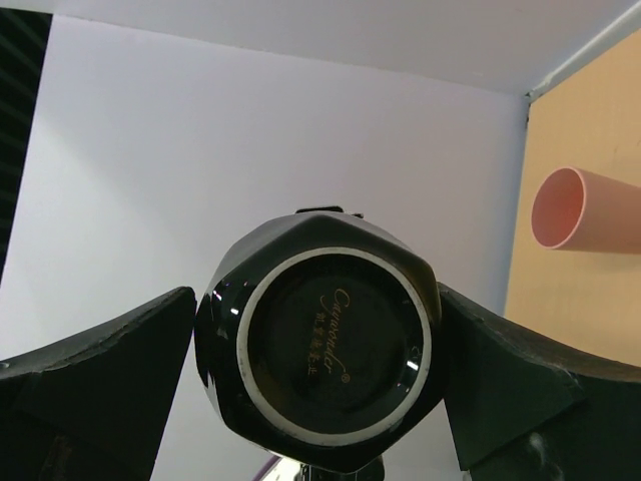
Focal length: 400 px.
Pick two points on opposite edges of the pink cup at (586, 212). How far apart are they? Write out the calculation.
Physical size ≈ 7.9 cm
Endpoints: (585, 251), (589, 173)
Size in the image = √((589 − 585)² + (251 − 173)²) = 78 px
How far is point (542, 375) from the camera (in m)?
0.067
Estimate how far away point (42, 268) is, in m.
0.706
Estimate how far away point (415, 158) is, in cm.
74.2
